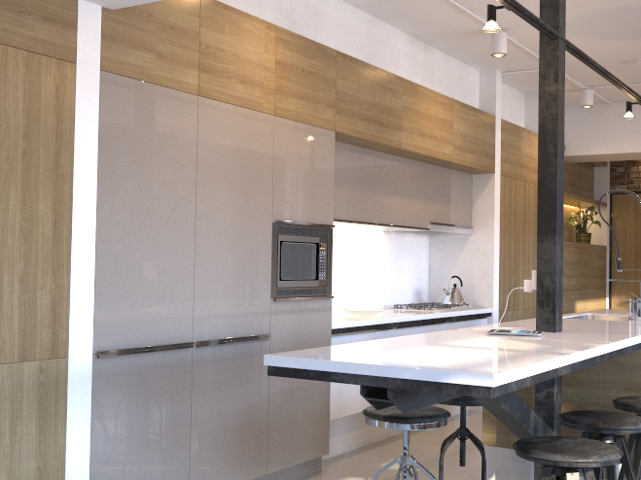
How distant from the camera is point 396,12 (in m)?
5.62

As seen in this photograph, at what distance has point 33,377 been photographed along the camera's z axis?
3273 mm

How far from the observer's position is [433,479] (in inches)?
134

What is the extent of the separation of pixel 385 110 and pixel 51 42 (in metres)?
2.66

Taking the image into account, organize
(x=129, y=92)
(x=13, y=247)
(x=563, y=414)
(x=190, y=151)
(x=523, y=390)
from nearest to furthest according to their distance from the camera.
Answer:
1. (x=13, y=247)
2. (x=563, y=414)
3. (x=129, y=92)
4. (x=190, y=151)
5. (x=523, y=390)

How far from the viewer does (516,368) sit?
2611 mm

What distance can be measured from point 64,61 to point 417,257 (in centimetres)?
438

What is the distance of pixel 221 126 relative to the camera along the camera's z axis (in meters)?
4.19

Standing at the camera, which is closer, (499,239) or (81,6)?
(81,6)

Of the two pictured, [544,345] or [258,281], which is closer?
[544,345]

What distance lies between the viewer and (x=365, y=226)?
239 inches

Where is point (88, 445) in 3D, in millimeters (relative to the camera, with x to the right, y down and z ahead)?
(-932, 826, 3494)

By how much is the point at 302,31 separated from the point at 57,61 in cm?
197

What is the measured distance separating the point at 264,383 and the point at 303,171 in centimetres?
118

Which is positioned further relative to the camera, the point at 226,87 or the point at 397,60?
the point at 397,60

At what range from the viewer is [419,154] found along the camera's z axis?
19.7ft

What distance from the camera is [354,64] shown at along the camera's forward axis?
5.24m

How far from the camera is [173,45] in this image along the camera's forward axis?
12.8 feet

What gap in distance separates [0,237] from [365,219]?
2.98 m

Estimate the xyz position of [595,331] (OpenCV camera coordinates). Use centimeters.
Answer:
(134, 45, 416)

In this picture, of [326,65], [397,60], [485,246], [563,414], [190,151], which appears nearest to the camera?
[563,414]

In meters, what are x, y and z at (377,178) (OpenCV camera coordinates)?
(0.39, -0.42, 5.89)

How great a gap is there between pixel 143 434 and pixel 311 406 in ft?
4.31
